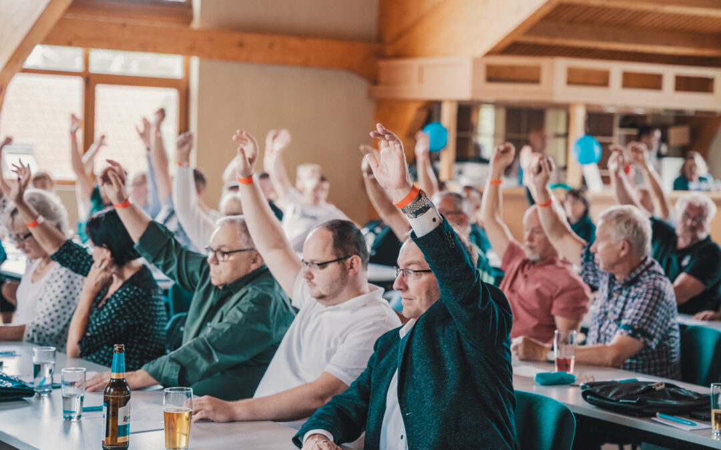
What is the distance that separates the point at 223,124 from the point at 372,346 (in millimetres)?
8487

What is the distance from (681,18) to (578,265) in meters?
7.74

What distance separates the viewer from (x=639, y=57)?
1218 cm

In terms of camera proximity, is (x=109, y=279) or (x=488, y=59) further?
(x=488, y=59)

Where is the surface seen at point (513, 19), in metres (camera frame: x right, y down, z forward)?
(1.73, -2.32, 9.55)

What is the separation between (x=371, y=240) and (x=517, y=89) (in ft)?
13.1

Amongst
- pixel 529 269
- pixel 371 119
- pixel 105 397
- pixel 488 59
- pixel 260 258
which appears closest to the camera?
pixel 105 397

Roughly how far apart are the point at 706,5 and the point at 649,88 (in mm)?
1179

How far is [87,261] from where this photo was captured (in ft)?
13.2

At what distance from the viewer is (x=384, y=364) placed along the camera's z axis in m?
2.44

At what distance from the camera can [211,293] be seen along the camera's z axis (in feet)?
11.5

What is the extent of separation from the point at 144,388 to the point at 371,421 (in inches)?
40.5

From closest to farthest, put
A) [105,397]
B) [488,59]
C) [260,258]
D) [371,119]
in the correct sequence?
[105,397] < [260,258] < [488,59] < [371,119]

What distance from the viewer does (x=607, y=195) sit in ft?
33.3

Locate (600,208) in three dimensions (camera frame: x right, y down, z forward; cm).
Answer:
(289, -20, 1017)

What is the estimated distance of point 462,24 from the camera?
1031 centimetres

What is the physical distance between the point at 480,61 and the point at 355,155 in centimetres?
254

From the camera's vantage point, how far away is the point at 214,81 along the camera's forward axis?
1081cm

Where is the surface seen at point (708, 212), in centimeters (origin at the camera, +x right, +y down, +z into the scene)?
(228, -8, 554)

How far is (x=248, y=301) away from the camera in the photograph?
10.6 feet

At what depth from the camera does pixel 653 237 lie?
18.8ft

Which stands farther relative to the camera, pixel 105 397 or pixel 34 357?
pixel 34 357

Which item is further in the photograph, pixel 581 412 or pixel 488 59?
pixel 488 59
